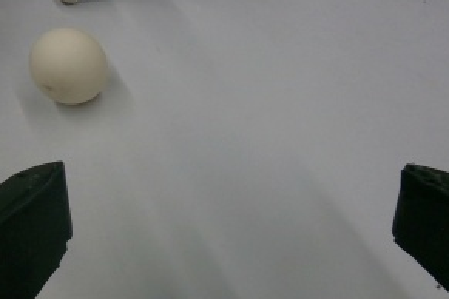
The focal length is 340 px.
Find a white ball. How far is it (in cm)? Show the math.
Pixel: (68, 63)
Opposite edges: (30, 66), (107, 66)
Apparent span = 107 - 30 = 77 px
Real span ≈ 3.7 cm
Distance from the camera = focal length × real span / apparent span = 340 × 3.7 / 77 = 16.3 cm
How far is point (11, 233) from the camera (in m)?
0.062
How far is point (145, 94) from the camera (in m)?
0.202
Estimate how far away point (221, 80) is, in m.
0.214
